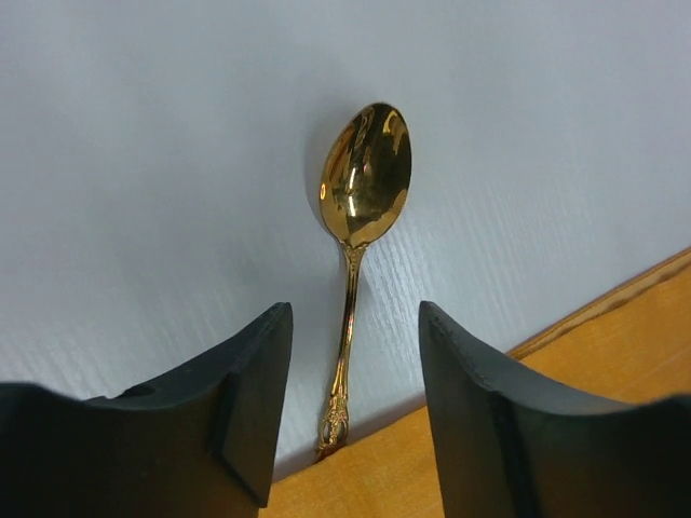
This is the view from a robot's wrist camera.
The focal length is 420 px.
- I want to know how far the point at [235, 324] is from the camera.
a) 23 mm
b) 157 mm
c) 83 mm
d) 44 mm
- b)
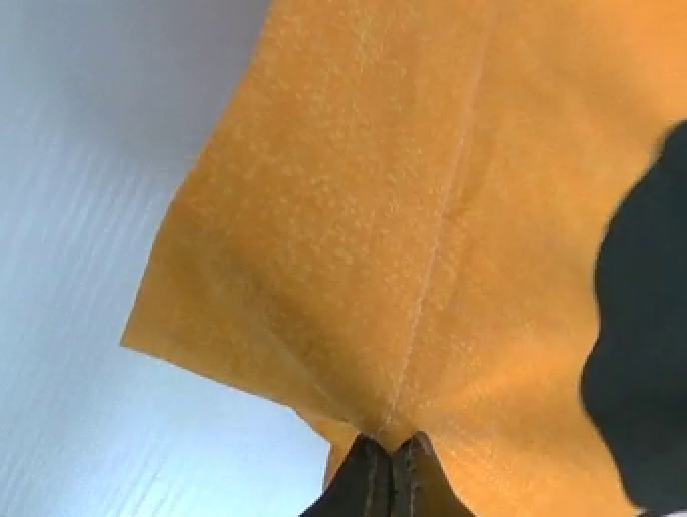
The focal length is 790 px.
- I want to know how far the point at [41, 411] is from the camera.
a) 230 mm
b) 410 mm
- a)
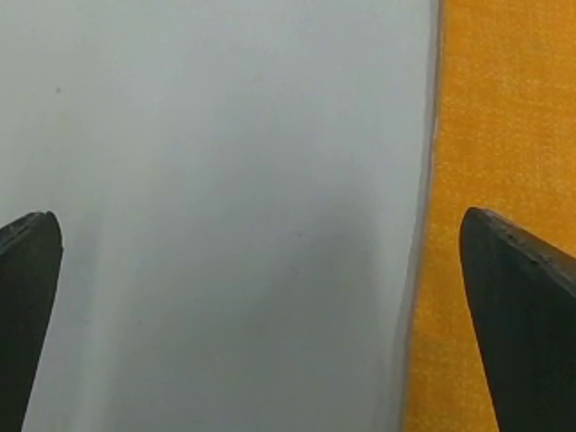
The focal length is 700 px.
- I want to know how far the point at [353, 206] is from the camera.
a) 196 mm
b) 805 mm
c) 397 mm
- a)
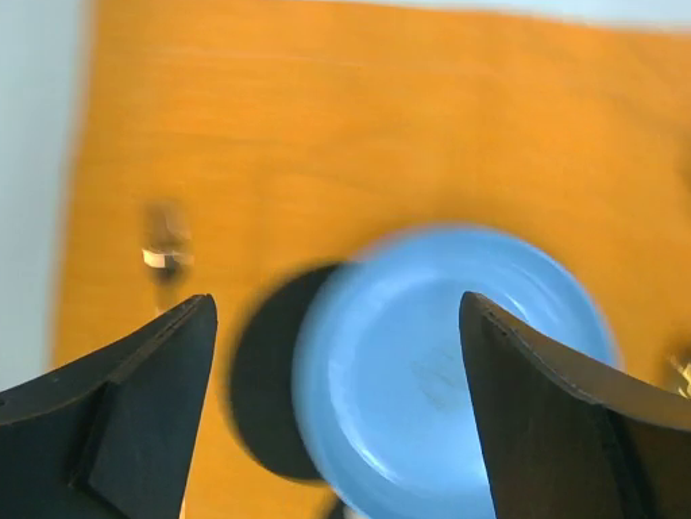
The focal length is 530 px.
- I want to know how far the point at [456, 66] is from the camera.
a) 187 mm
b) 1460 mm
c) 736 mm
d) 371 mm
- d)
